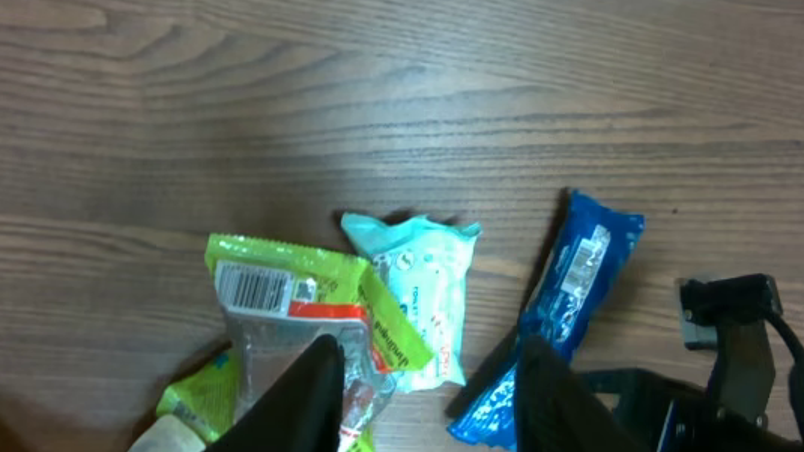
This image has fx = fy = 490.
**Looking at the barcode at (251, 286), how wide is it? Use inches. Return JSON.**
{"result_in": 0.9}

